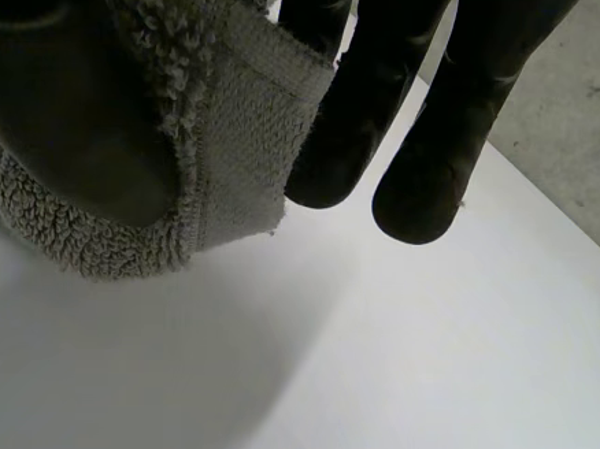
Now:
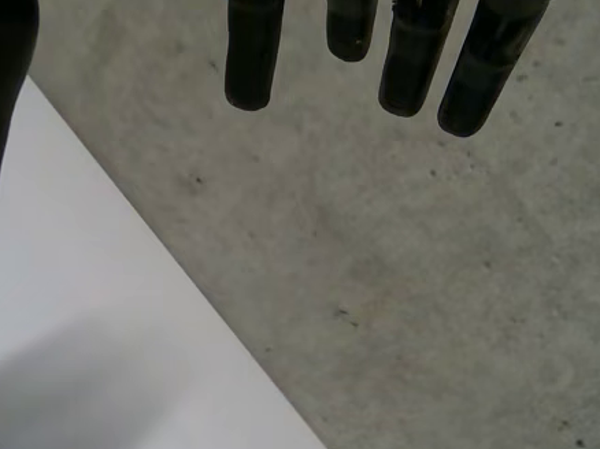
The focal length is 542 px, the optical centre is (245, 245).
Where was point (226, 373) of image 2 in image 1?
[486, 158]
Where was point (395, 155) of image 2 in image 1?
out of view
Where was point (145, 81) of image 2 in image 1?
out of view
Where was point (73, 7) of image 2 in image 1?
out of view
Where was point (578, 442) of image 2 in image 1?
out of view
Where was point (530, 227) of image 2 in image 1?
out of view
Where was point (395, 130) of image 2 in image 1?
out of view
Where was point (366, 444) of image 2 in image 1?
out of view
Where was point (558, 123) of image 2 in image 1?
out of view
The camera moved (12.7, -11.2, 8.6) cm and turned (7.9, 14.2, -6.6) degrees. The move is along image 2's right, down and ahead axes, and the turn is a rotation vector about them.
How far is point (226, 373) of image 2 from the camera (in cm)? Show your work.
Match in image 1: (486, 158)
Lens distortion: small
With the camera's turn undone = (486, 158) rotated by (-7.9, -14.2, 6.6) degrees = (340, 256)
Shift in y = 256 - 373 = -117 px
Pixels from centre = 256 - 245 = 11 px
Depth = (focal length × move down - pixels from centre × move ahead) / shift = (542 × (-11.2) - 11 × 8.6) / (-117) = (-6070.4 - 94.6) / (-117) = -6165 / (-117) = 52.7 cm
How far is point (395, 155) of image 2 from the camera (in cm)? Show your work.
Match in image 1: out of view, so can't triangulate
Depth by eye ≈ 50.9 cm
